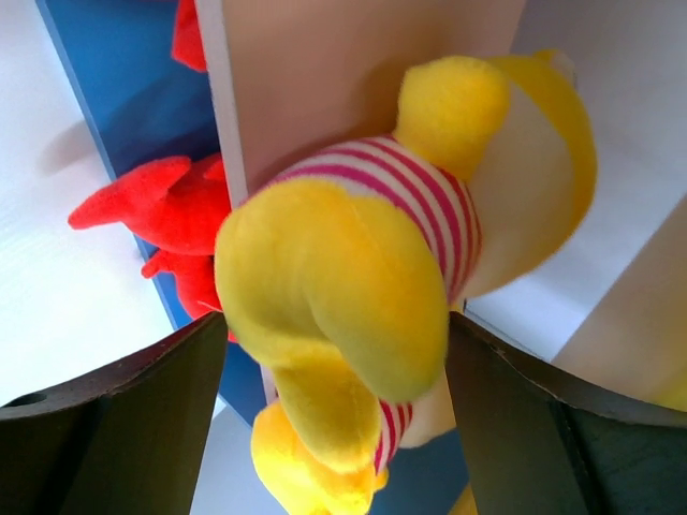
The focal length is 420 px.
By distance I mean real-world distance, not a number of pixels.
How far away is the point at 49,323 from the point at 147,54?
0.183 metres

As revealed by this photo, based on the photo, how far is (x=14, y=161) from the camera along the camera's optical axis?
0.209 meters

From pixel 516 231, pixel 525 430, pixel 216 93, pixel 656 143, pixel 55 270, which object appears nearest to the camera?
pixel 525 430

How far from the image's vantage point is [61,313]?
276mm

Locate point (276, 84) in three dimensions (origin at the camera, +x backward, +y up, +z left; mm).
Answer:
(-125, 53, 20)

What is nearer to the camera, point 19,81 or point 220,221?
point 19,81

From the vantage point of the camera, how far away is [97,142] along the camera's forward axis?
0.231m

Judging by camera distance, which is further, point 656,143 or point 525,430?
point 656,143

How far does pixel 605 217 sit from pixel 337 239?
325 millimetres

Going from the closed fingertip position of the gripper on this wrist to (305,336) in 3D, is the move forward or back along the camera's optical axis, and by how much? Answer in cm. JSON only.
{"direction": "back", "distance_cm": 3.0}

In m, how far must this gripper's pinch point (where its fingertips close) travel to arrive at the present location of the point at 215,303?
0.189

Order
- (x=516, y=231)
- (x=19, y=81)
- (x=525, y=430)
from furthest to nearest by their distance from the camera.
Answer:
(x=19, y=81) > (x=516, y=231) > (x=525, y=430)

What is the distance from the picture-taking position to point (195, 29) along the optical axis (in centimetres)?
17.4

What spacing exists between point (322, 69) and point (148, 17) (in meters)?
0.132

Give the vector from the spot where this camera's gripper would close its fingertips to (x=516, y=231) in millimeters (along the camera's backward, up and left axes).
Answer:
(-3, 31, -67)

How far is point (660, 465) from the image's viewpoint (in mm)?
51

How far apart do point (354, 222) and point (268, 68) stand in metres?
0.055

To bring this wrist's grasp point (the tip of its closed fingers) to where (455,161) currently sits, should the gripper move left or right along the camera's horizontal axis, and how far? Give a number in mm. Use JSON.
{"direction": "right", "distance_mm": 37}

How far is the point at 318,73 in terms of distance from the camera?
5.33 inches

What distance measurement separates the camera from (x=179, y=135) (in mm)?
258

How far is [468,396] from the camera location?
0.384 ft

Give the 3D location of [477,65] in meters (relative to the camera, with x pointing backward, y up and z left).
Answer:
(-0.111, 0.052, -0.036)

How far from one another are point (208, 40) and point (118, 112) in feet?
0.474

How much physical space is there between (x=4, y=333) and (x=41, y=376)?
0.052 meters

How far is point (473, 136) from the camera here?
0.118 metres

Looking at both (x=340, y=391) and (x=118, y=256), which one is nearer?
(x=340, y=391)

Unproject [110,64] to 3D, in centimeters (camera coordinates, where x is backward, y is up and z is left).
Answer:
(-20.8, 9.8, 11.7)
